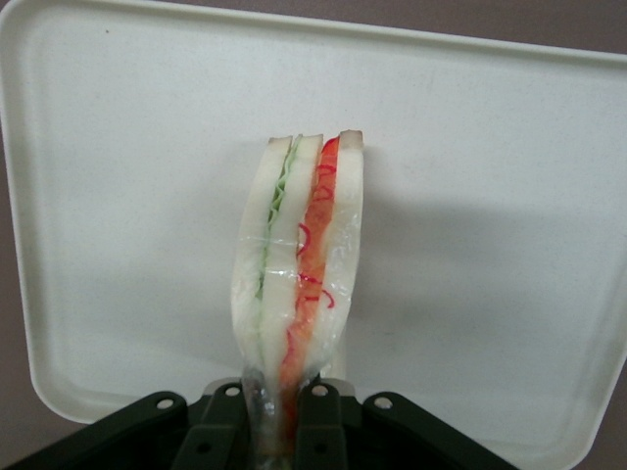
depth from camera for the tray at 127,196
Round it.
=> Measured from the camera, the tray at 127,196 is 9 in away.
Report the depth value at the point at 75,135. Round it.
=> The camera is separated from the point at 75,135 by 9 in.
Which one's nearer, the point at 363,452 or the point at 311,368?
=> Between the point at 311,368 and the point at 363,452, the nearer to the camera turns out to be the point at 363,452.
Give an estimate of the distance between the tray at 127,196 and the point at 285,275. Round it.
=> From the tray at 127,196 to the point at 285,275 it is 6 in.
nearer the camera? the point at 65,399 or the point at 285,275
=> From the camera's viewpoint, the closer of the point at 65,399 and the point at 285,275 is the point at 285,275.
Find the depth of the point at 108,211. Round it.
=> From the lens, the point at 108,211 is about 9 in away.
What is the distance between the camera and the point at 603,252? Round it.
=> By my estimate, the point at 603,252 is 9 in from the camera.
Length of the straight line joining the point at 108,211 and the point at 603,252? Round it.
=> The straight-line distance between the point at 108,211 and the point at 603,252 is 12 in.
